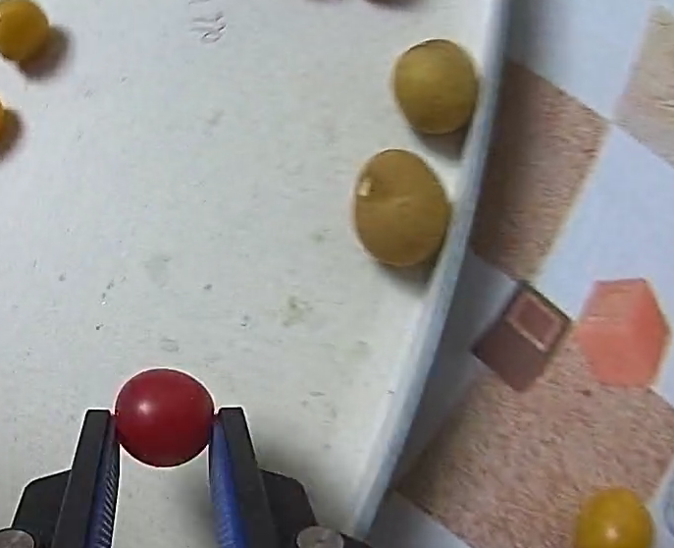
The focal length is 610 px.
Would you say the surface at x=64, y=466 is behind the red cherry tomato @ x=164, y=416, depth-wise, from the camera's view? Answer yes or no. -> Yes.
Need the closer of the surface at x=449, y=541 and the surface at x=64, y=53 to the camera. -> The surface at x=449, y=541.
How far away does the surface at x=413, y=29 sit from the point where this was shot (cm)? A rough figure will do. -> Roughly 18 centimeters.
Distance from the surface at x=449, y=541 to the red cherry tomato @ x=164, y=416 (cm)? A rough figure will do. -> Roughly 9 centimeters.
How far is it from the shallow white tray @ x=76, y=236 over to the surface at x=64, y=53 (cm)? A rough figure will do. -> Roughly 7 centimeters.
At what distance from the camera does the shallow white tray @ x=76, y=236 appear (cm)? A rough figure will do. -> Roughly 16 centimeters.
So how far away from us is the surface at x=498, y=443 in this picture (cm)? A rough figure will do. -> Roughly 15 centimeters.
